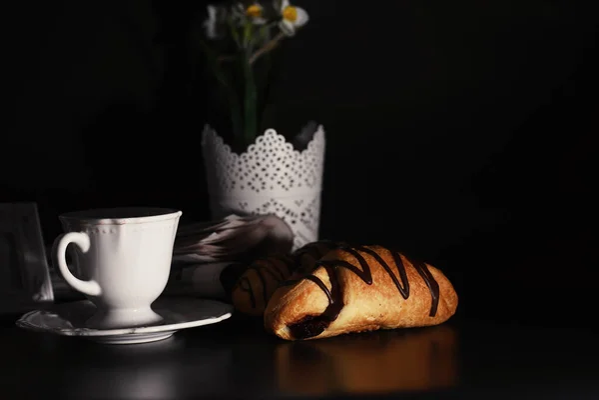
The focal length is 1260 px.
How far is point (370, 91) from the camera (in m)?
1.22
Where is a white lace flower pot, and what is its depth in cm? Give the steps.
Location: (268, 180)
Opposite edges: (204, 160), (319, 196)
Apparent size = sqrt((319 - 204)**2 + (196 - 160)**2) = 121 px
Actual size ~ 10.6 cm
Depth = focal length * actual size / apparent size = 1260 * 10.6 / 121 = 110.4 cm
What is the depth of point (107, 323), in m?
0.87
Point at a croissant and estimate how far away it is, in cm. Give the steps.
Location: (359, 296)
Opposite edges: (266, 308), (451, 286)
Apparent size = sqrt((451 - 266)**2 + (308 - 286)**2) = 186 px
Actual size ~ 13.0 cm
Depth = focal length * actual size / apparent size = 1260 * 13.0 / 186 = 88.1 cm
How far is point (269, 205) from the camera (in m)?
1.10
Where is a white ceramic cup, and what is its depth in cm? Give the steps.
Location: (119, 261)
Opposite edges: (116, 208), (123, 327)
Apparent size = sqrt((123 - 116)**2 + (327 - 208)**2) = 119 px
Actual size ~ 8.2 cm
Depth = focal length * actual size / apparent size = 1260 * 8.2 / 119 = 86.8 cm
